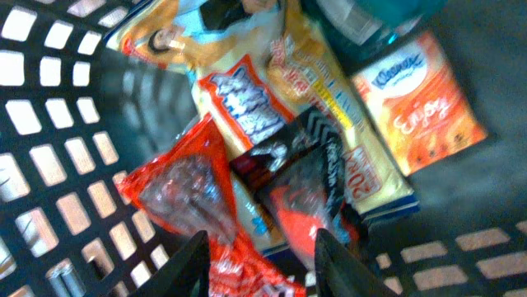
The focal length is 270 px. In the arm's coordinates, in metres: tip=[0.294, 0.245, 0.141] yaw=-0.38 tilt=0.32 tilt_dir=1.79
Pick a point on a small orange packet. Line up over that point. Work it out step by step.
Small orange packet: pixel (414, 99)
Going straight down, the gripper lands at: (288, 171)
Offset right in the picture: about 0.076 m
Offset up in the picture: about 0.051 m
Picture right, in the arm's axes = (cos(yaw), sin(yaw)) = (cos(-0.38), sin(-0.38)) = (0.929, -0.371)
Picture up, in the arm's axes = (-sin(yaw), cos(yaw)) = (0.371, 0.929)
Move = offset right * picture right + offset up * picture up = 0.076 * (0.929, -0.371) + 0.051 * (0.371, 0.929) = (0.090, 0.019) m
Target = tip + move = (0.294, 0.245) + (0.090, 0.019) = (0.384, 0.264) m
Distance to move = sqrt(0.090^2 + 0.019^2) = 0.092 m
Lined up before moving (within 0.02 m)? 0.092 >= 0.02, so no
